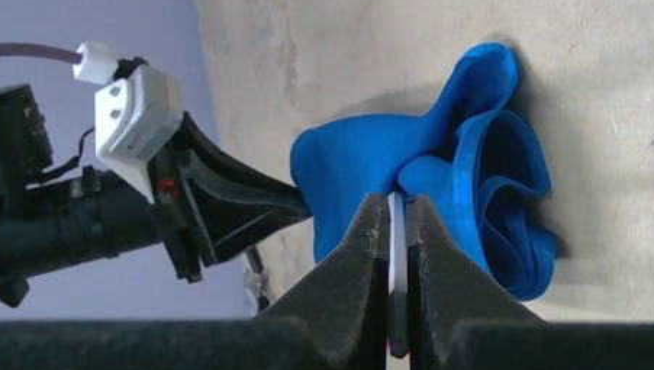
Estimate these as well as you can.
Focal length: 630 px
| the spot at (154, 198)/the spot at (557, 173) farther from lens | The spot at (154, 198). |
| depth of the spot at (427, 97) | 34 centimeters. |
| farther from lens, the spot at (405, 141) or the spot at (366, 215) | The spot at (405, 141). |
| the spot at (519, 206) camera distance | 27 centimeters. |
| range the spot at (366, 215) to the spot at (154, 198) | 29 centimeters. |
